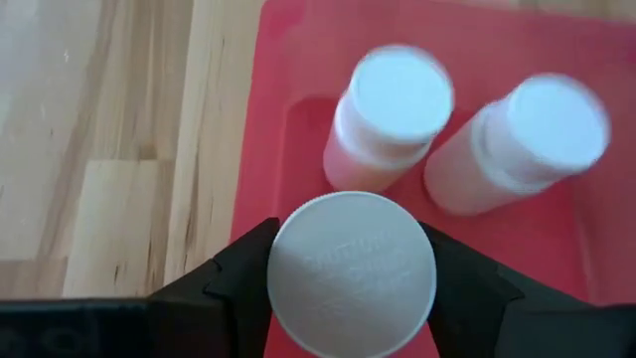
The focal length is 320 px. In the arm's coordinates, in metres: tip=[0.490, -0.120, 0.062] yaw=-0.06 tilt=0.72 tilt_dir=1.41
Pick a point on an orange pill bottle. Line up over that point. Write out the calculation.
Orange pill bottle: at (353, 271)
Spot straight below the gripper: (350, 237)
Offset right in the image ≈ -0.004 m
Offset up in the image ≈ -0.014 m
Image right, in the arm's axes = (cos(yaw), sin(yaw)) = (cos(-0.06), sin(-0.06)) = (0.998, -0.060)
Image up, in the arm's axes = (-sin(yaw), cos(yaw)) = (0.060, 0.998)
Move = offset right * image right + offset up * image up = -0.004 * (0.998, -0.060) + (-0.014) * (0.060, 0.998) = (-0.005, -0.014) m
New position = tip + move = (0.490, -0.120) + (-0.005, -0.014) = (0.485, -0.134) m
Distance to move = sqrt((-0.005)^2 + (-0.014)^2) = 0.015 m
Lined up before moving (within 0.02 m)? 0.015 < 0.02, so yes
